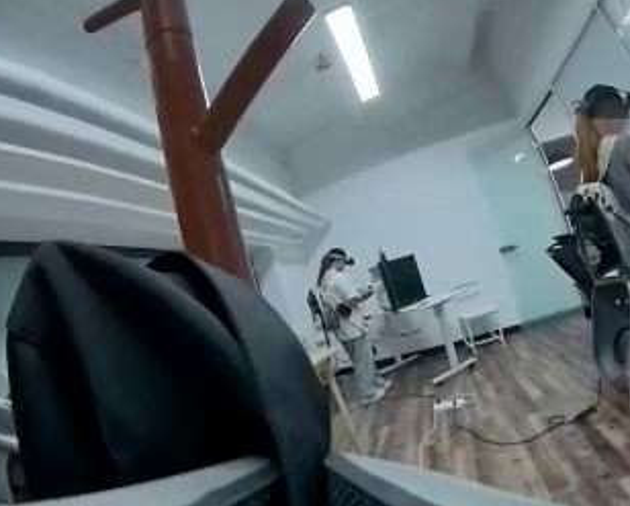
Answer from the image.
the surface at <80, 212> depth estimate (feet)	5
the surface at <408, 203> range from camera (feet)	13
the surface at <354, 56> vs the surface at <493, 50> farther	surface at <493, 50>
the surface at <455, 64> camera range (feet)	12
measured depth of the surface at <393, 443> (feet)	6
sensor-to-surface at <160, 209> distance (feet)	7
3D dist the surface at <354, 56> to the surface at <493, 50> (feet)	8
